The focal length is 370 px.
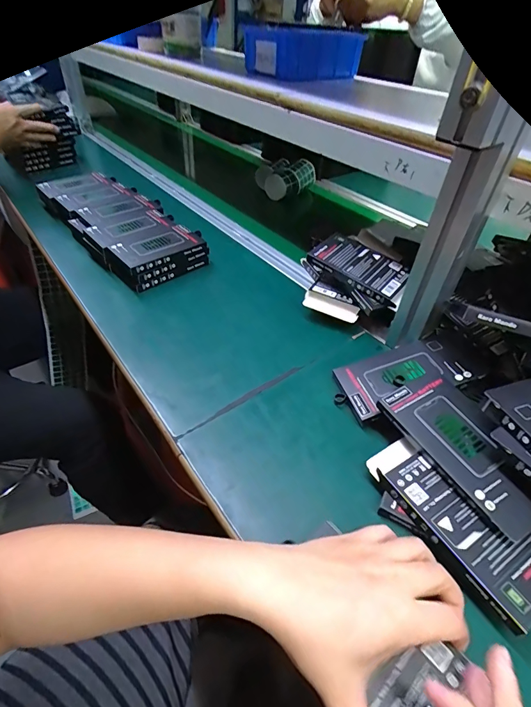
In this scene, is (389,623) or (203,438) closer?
(389,623)

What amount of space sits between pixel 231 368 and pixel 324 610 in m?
0.271

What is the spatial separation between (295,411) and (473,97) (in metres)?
0.310

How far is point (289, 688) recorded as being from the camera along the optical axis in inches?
27.85

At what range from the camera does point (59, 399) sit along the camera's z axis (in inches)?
29.43

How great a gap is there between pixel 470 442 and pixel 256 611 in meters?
0.236

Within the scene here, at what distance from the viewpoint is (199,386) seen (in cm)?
42.2

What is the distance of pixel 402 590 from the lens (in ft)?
0.784

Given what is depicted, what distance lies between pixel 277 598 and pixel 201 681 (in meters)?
0.730

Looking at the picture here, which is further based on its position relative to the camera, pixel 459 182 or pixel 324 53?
pixel 324 53

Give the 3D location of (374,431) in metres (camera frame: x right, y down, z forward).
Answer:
(0.116, 0.083, 0.390)

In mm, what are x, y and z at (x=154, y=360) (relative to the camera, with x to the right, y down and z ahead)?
(-138, 9, 459)

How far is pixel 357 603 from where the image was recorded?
22.9cm

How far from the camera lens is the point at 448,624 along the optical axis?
0.232m

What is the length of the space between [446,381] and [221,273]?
0.357m

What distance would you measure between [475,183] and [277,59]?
0.446m

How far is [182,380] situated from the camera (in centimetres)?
43.0

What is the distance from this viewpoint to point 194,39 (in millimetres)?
758

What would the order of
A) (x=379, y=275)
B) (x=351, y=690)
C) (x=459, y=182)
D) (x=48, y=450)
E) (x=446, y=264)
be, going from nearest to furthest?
1. (x=351, y=690)
2. (x=459, y=182)
3. (x=446, y=264)
4. (x=379, y=275)
5. (x=48, y=450)

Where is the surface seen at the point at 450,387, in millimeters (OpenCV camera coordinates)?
(188, 35, 375)

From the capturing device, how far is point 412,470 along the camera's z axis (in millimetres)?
332

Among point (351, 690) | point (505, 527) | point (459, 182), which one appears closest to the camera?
point (351, 690)

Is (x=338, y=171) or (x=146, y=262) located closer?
(x=146, y=262)
